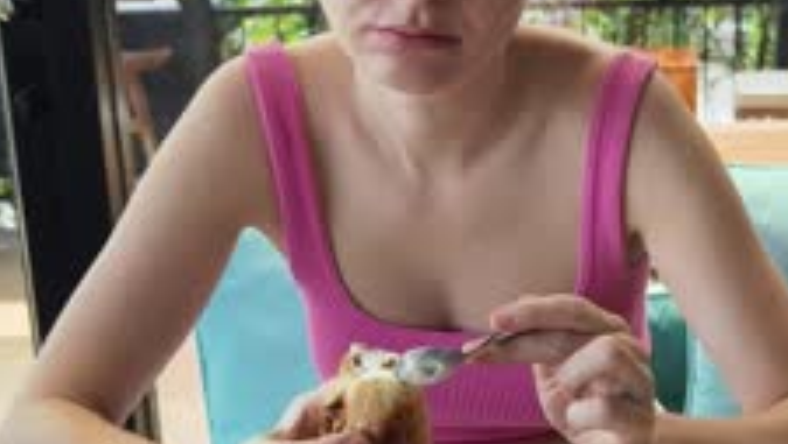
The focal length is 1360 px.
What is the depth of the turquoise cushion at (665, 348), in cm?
209.4
